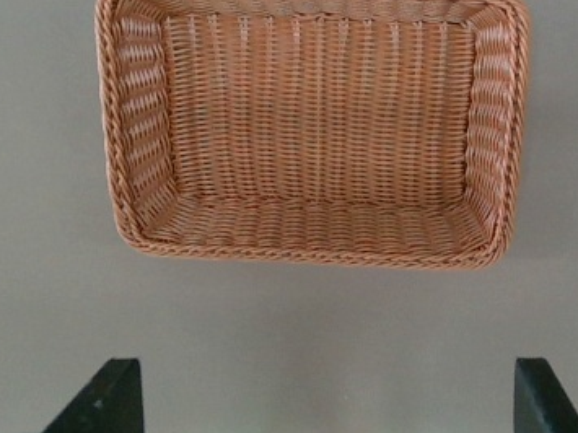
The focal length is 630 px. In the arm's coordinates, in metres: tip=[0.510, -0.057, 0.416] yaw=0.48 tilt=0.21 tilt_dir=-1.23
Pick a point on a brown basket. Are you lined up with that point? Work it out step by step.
Brown basket: at (297, 118)
Going straight down, the gripper lands at: (371, 69)
Offset right in the image ≈ -0.067 m
Offset up in the image ≈ -0.042 m
Image right, in the arm's axes = (cos(yaw), sin(yaw)) = (cos(0.48), sin(0.48)) = (0.887, 0.462)
Image up, in the arm's axes = (-sin(yaw), cos(yaw)) = (-0.462, 0.887)
Move = offset right * image right + offset up * image up = -0.067 * (0.887, 0.462) + (-0.042) * (-0.462, 0.887) = (-0.040, -0.068) m
New position = tip + move = (0.510, -0.057) + (-0.040, -0.068) = (0.470, -0.125) m
Length of the move = sqrt((-0.040)^2 + (-0.068)^2) = 0.079 m
Lined up (within 0.02 m)? 0.079 >= 0.02, so no
